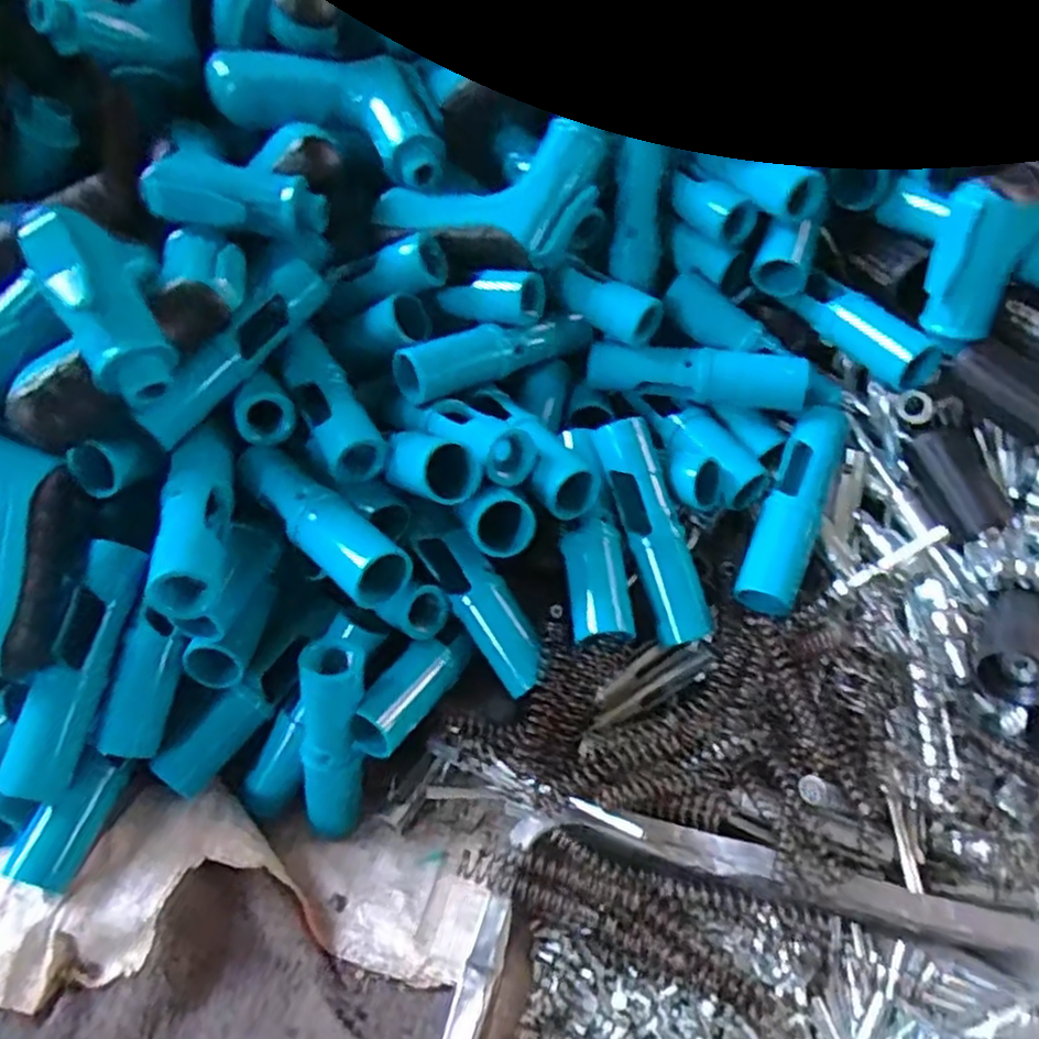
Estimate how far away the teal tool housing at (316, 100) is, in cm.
44.4
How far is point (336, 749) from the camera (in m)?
0.377
